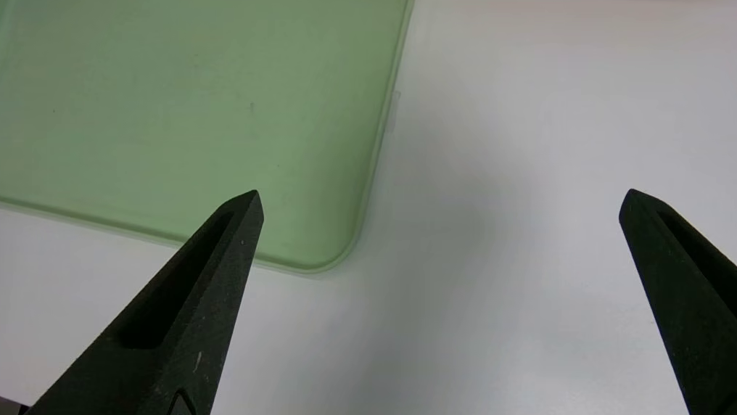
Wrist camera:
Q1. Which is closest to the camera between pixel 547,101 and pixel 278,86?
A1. Pixel 547,101

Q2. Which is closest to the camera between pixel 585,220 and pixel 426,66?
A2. Pixel 585,220

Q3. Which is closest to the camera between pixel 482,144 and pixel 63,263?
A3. Pixel 482,144

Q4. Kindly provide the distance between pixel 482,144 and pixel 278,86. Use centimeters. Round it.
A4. About 16 cm

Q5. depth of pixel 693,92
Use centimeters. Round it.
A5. About 29 cm

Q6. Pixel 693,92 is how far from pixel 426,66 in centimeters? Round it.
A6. About 18 cm

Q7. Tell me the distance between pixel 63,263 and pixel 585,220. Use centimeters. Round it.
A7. About 39 cm

